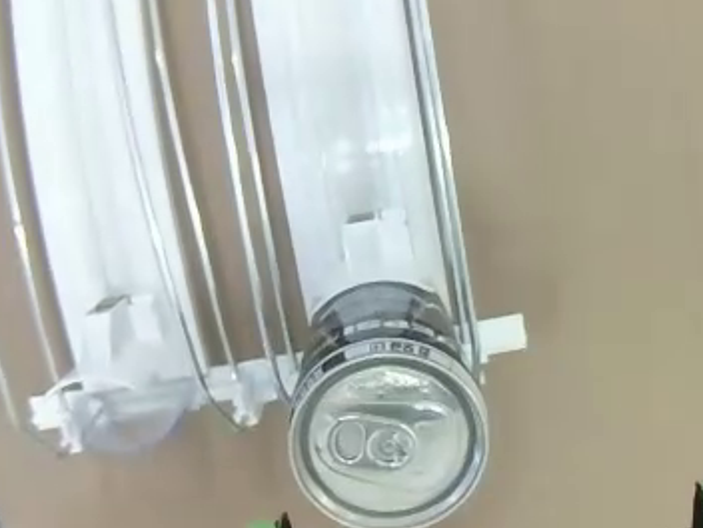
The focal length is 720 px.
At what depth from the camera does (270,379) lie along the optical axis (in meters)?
0.34

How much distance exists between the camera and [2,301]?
0.34 metres

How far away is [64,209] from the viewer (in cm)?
32.4

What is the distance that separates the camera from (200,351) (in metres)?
0.33

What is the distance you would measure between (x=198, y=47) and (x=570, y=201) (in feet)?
0.61

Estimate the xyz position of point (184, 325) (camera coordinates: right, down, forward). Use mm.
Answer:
(-77, 27, 326)

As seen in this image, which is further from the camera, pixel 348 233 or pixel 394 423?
pixel 348 233

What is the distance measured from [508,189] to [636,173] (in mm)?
63

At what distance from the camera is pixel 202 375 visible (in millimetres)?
334

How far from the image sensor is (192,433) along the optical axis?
34.7 cm

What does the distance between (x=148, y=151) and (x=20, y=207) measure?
7.3 centimetres

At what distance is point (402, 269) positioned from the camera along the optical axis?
0.32m

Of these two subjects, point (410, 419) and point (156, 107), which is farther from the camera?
point (156, 107)

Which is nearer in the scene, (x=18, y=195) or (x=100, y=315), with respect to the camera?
(x=100, y=315)

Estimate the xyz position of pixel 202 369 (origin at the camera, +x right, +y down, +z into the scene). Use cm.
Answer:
(-7.1, 4.8, 33.4)

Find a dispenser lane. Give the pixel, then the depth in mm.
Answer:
(324, 59), 310 mm

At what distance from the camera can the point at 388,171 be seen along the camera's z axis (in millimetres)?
317

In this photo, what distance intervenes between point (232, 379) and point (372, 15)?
178 mm
